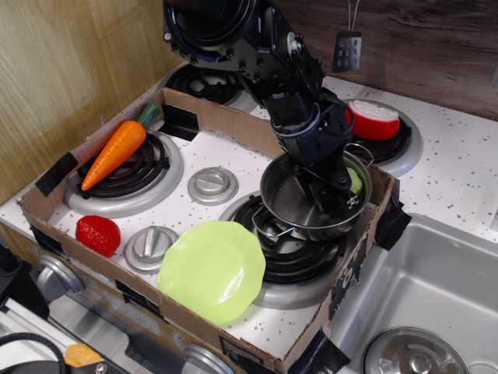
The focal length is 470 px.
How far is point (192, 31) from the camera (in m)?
0.244
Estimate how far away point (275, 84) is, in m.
0.340
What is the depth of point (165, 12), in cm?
26.7
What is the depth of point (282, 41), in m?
0.294
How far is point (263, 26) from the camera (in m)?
0.283
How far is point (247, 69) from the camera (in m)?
0.302
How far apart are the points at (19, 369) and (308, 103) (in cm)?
25.4
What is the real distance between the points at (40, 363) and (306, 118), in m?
0.235
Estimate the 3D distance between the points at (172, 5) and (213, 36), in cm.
2.5
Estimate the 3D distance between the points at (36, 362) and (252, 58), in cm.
21.6
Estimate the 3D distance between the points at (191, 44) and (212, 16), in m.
0.039
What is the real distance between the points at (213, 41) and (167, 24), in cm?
3.7
